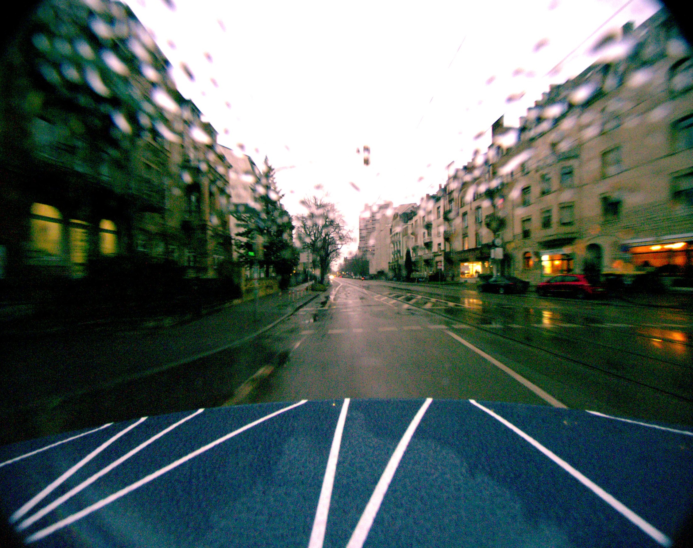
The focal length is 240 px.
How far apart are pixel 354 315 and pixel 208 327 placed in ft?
17.7

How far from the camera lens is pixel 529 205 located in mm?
25587

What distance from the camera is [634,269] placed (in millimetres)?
17216

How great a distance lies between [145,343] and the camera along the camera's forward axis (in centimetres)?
613

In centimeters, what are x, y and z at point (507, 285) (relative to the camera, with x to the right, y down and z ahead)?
(1298, 73, 1975)

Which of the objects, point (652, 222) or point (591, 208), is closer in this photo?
point (652, 222)

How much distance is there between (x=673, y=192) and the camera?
15.0m

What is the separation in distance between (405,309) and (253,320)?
6515 mm

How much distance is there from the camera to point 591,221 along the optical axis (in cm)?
1959

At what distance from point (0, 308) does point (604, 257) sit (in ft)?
103

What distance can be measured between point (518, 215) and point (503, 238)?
3570mm

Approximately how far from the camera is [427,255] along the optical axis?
49098 millimetres

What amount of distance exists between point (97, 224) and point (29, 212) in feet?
8.47

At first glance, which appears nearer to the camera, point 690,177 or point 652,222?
point 690,177

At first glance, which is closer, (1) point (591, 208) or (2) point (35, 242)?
(2) point (35, 242)

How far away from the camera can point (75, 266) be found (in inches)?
414

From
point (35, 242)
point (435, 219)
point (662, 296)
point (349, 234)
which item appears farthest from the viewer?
point (349, 234)

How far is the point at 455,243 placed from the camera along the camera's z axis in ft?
133

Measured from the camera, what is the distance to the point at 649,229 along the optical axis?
16045 mm

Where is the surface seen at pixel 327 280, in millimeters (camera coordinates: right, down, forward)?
(-3540, 624, 41598)

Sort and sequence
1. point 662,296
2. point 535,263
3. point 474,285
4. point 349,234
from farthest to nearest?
1. point 349,234
2. point 474,285
3. point 535,263
4. point 662,296

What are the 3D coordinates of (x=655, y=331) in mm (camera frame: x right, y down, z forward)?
(8176, 1459, 6472)

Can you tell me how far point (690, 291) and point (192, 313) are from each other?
26.2 metres
